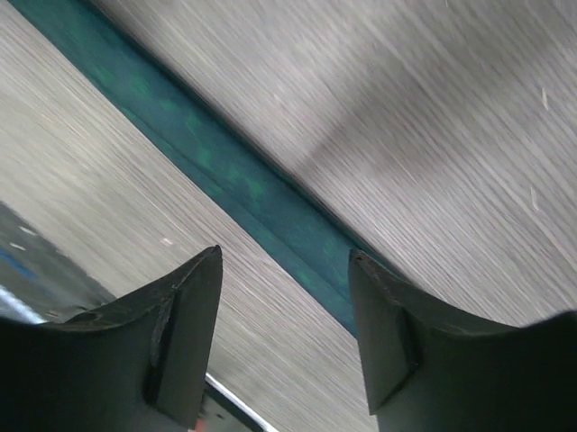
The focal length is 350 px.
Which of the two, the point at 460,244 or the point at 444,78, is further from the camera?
the point at 460,244

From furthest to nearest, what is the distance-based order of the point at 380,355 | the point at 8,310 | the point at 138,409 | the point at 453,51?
the point at 8,310 → the point at 453,51 → the point at 380,355 → the point at 138,409

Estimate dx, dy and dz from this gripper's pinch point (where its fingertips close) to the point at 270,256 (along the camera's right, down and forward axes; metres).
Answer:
(-0.009, 0.008, 0.077)

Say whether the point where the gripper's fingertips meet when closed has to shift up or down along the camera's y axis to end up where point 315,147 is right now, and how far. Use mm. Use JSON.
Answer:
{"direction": "up", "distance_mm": 54}

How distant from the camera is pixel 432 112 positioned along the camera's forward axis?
164mm

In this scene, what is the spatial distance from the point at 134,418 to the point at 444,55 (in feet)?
0.553

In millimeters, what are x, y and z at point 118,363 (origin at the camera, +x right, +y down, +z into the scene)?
(-30, 26, 60)

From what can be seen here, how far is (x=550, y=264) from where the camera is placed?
183 mm

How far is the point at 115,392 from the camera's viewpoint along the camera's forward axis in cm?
6.3

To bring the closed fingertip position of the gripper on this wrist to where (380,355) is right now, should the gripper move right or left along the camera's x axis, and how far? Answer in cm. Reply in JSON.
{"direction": "right", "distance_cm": 2.7}

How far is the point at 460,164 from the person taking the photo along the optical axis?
0.171m

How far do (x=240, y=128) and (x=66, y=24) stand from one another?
107mm

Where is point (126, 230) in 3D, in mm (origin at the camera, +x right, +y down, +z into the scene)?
(-120, 11, 258)

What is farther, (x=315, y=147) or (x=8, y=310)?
(x=8, y=310)

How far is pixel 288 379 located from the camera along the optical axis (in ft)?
0.960

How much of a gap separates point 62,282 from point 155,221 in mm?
140

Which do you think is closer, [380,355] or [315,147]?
[380,355]

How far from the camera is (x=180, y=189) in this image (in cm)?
22.6

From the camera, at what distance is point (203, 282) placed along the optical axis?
11.6 centimetres

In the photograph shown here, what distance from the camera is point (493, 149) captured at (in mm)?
164

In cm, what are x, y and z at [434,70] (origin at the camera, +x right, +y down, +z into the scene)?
(6.4, -6.4, 15.5)

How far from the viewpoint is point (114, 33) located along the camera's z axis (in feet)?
0.603

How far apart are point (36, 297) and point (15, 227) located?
0.276 ft

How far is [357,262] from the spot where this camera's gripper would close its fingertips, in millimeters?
35

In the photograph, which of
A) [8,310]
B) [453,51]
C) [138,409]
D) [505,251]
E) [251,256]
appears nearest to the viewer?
[138,409]

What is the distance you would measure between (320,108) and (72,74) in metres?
0.149

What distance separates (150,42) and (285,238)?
12.9 cm
